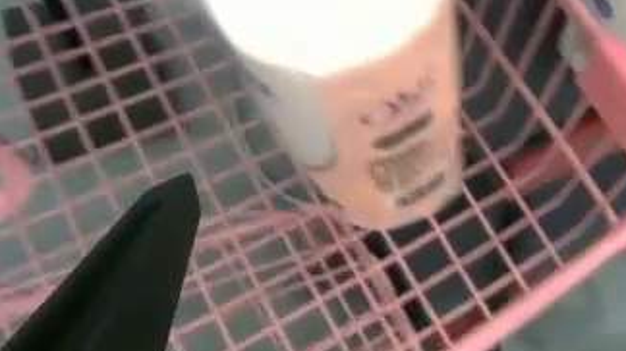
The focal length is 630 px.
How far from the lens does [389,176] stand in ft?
0.860

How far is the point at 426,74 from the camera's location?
7.90 inches

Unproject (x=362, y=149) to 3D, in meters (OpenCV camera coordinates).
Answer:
(0.018, -0.009, 0.233)

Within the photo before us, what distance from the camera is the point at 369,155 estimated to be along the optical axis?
0.237 meters

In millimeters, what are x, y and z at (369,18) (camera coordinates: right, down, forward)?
(16, -43, 178)

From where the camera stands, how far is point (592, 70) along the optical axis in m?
0.270

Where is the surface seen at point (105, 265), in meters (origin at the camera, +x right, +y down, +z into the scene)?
(-0.032, 0.014, 0.102)

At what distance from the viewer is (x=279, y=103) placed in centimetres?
21.2

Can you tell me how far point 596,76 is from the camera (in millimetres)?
269

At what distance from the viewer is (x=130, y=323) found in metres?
0.095

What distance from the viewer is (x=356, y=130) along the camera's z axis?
217mm

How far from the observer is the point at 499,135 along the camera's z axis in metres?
0.471
